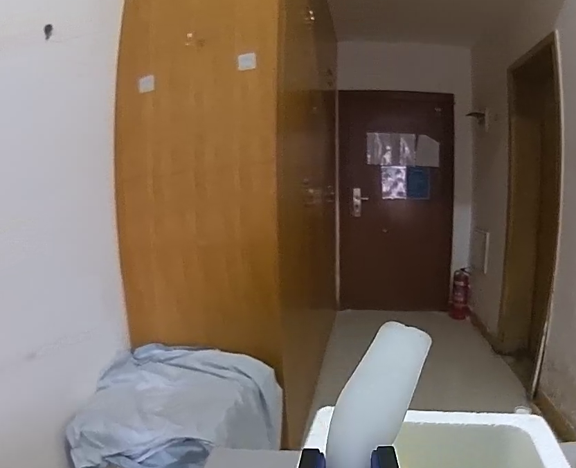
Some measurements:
Checking the surface at 546,390 against the surface at 147,12, the farther from the camera turns out to be the surface at 546,390.
Along the camera's viewing axis, the surface at 346,294 is 3.88 metres out.
In camera coordinates, the surface at 131,34 has a depth of 1.40 metres.
The surface at 219,21 has a depth from the camera of 1.34 metres.
